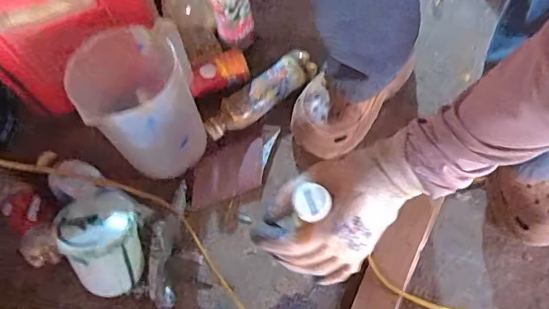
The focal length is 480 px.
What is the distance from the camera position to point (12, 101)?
32.54 inches

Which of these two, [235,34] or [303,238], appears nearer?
[303,238]

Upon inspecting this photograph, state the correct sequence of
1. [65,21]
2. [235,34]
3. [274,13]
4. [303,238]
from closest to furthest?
[303,238] → [65,21] → [235,34] → [274,13]

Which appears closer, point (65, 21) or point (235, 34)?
point (65, 21)

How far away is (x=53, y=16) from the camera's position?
654 mm

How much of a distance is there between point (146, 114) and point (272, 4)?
42.4 cm

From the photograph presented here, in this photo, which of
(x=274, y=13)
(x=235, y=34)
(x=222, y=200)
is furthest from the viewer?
(x=274, y=13)

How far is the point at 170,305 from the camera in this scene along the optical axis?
0.677 meters

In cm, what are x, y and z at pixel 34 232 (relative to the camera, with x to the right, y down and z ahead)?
(-30.9, 10.1, 68.5)

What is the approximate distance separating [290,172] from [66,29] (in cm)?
36.7

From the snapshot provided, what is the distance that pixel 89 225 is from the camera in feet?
1.916

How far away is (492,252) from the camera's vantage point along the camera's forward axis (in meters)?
0.676

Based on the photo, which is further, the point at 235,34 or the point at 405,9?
the point at 235,34

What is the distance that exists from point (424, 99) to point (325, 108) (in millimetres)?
195

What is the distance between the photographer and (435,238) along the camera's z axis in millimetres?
689

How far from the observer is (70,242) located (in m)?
0.573

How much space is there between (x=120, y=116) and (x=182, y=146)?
135mm

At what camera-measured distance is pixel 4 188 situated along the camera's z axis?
727 mm

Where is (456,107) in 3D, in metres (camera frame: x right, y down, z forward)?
(0.140, -0.036, 0.350)

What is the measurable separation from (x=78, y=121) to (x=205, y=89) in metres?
0.198

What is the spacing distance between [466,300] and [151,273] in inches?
16.93

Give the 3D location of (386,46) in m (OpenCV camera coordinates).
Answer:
(0.157, -0.150, 0.644)

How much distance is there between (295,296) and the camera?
2.245ft
